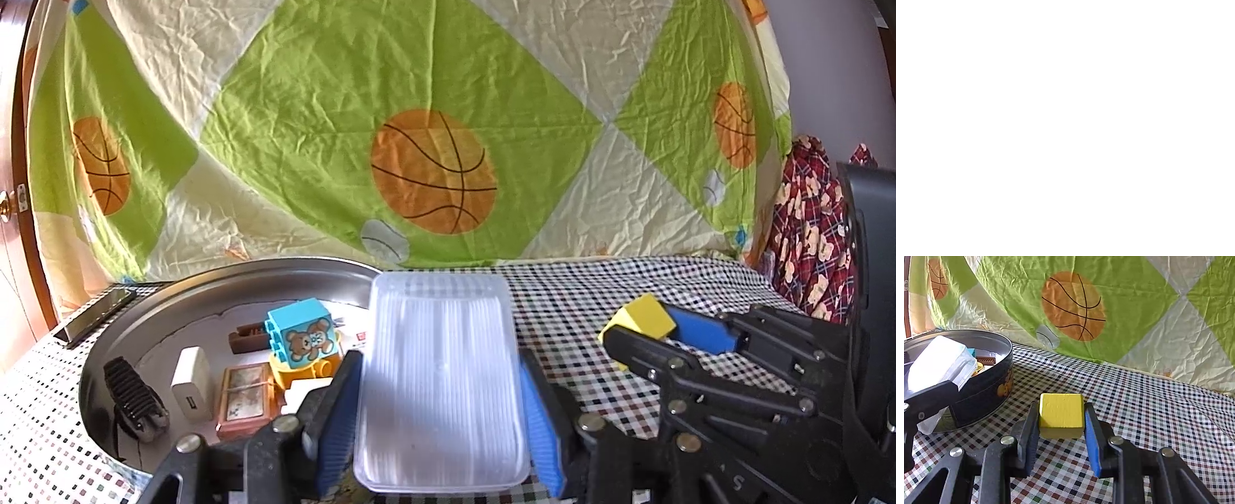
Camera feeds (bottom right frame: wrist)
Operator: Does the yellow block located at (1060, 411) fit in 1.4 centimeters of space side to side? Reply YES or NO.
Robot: NO.
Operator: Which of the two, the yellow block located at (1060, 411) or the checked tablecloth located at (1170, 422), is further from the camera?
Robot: The checked tablecloth.
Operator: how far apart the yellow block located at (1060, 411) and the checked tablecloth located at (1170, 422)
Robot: 24.5 centimeters.
